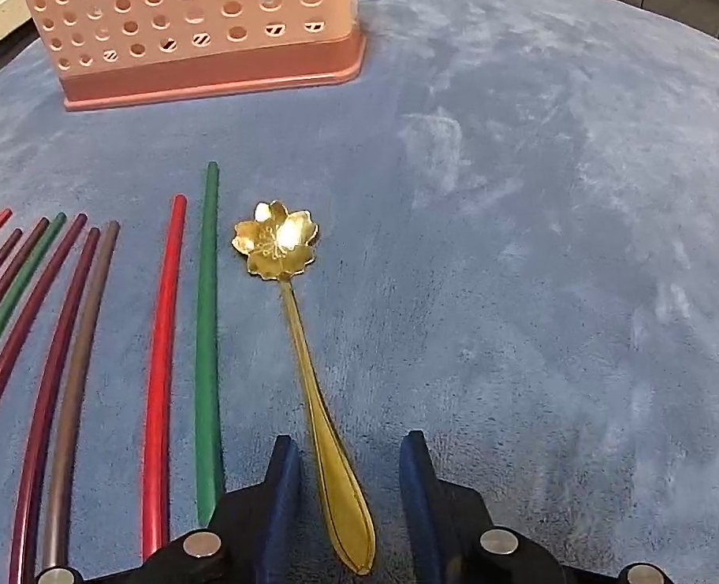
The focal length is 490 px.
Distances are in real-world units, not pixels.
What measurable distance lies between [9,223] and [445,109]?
0.213 meters

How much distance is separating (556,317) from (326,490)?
0.086 metres

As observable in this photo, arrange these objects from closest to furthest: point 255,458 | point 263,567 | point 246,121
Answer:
point 263,567
point 255,458
point 246,121

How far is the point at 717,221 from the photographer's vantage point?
16.6 centimetres

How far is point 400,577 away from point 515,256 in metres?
0.106

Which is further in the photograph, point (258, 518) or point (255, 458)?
point (255, 458)

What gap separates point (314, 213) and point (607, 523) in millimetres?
138

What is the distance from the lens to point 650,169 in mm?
185

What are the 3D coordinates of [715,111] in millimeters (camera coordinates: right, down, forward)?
(213, -113, 221)

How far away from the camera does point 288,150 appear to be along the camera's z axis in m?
0.199

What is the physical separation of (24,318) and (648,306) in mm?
222

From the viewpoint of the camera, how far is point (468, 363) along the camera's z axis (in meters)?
0.135

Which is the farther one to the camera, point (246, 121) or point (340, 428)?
point (246, 121)

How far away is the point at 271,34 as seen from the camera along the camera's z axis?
212mm

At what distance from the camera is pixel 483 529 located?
3.10 inches

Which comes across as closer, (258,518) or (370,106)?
(258,518)

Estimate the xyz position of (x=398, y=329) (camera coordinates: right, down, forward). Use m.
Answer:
(0.011, 0.011, 0.143)

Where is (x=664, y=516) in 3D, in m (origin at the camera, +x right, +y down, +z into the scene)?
(0.083, 0.059, 0.103)

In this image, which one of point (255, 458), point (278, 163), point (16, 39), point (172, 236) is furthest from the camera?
point (16, 39)

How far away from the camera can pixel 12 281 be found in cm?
16.6

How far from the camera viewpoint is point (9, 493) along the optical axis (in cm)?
11.4

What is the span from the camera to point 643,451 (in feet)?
0.376
